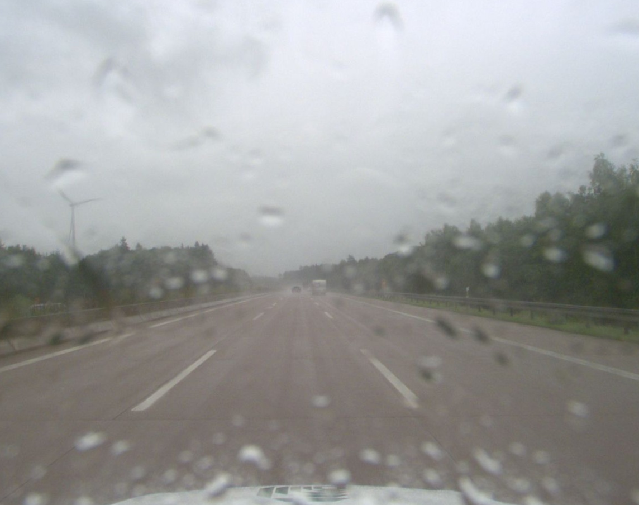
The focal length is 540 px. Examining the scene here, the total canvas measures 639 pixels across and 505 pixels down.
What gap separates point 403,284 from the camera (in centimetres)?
6027

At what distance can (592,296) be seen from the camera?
4408cm

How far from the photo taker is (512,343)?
1318 cm

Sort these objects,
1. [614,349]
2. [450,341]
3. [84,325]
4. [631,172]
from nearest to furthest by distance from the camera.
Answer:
[614,349]
[450,341]
[84,325]
[631,172]

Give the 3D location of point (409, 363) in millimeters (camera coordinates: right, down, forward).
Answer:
(1628, 2067, 10107)

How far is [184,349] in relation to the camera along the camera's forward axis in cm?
1263

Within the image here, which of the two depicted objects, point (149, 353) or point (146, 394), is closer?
point (146, 394)

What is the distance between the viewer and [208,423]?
5.81 metres

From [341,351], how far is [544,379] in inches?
189

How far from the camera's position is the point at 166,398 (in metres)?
7.07

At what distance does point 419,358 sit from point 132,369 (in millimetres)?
5440

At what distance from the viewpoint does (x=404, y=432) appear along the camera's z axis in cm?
540

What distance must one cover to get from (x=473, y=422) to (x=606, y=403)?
2.01 m

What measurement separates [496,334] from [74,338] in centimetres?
1211

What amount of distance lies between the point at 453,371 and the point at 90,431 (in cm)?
592

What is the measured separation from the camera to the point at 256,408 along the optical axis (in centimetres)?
656

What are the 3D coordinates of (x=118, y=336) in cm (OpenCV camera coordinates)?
(-631, 258, 1642)

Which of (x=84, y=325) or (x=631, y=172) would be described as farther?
(x=631, y=172)

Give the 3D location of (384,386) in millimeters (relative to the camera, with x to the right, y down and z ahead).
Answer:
(908, 1930, 7823)

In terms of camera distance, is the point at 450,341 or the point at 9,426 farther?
the point at 450,341

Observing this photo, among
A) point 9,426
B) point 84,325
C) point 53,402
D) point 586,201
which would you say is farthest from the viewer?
point 586,201

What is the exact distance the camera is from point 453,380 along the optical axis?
330 inches

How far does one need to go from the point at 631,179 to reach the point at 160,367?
42.3 m
